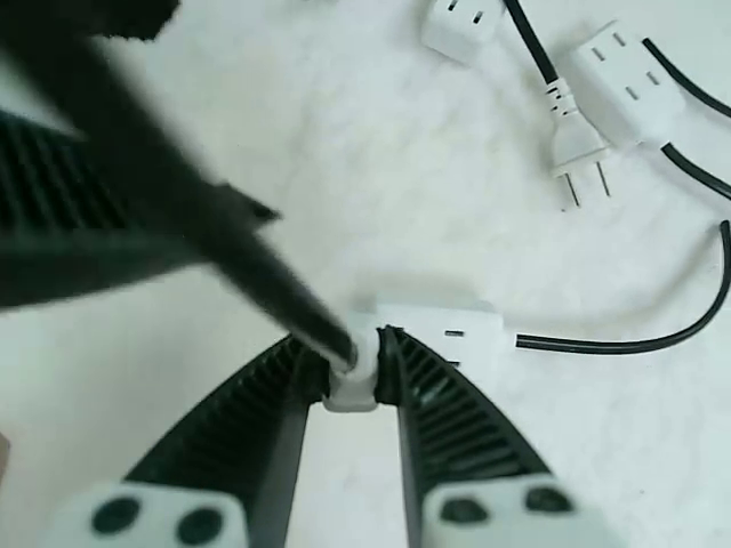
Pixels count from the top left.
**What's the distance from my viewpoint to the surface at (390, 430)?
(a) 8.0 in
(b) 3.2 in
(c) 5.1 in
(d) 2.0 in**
(a)

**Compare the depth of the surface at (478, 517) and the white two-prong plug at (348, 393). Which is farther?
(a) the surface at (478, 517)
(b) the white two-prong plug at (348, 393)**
(b)

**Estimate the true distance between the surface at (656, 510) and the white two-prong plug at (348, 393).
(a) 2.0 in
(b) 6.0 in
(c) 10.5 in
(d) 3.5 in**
(b)

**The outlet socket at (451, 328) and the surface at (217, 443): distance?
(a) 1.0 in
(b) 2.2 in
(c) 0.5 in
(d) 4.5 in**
(d)

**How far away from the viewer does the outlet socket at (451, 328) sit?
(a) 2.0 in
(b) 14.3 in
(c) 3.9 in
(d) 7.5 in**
(d)

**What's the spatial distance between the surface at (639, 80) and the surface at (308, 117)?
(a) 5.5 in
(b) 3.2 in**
(a)

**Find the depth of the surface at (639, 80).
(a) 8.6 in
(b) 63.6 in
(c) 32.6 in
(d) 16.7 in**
(a)

